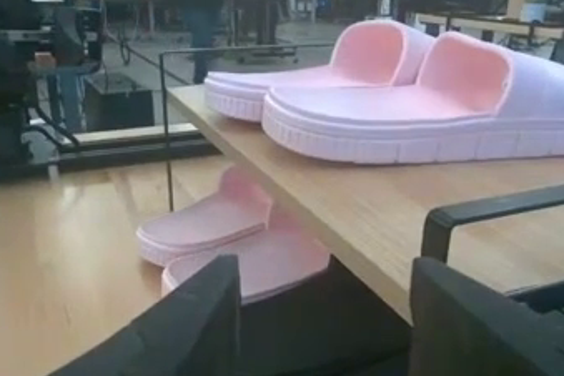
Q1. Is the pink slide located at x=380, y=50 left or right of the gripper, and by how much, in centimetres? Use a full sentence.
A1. To be in line with the pink slide located at x=380, y=50, the fingertips should slide 7 centimetres right.

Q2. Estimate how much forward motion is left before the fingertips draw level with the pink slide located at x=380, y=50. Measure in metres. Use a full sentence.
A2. Along the gripper's pointing direction, the pink slide located at x=380, y=50 lies ahead of the fingertips by 0.32 metres.

